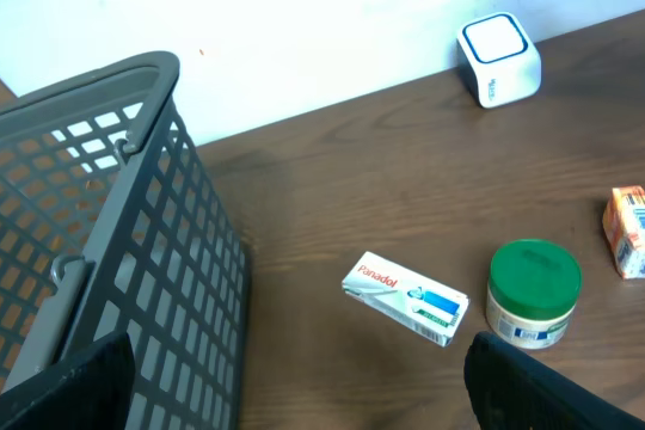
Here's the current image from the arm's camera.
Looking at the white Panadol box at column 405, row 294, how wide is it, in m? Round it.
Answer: 0.05 m
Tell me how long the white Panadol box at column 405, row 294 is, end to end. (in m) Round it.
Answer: 0.12 m
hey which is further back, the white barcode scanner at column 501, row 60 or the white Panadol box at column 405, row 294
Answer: the white barcode scanner
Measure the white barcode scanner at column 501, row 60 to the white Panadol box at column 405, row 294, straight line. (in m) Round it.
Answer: 0.38 m
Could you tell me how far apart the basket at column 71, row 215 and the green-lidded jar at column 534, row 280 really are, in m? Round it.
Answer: 0.50 m
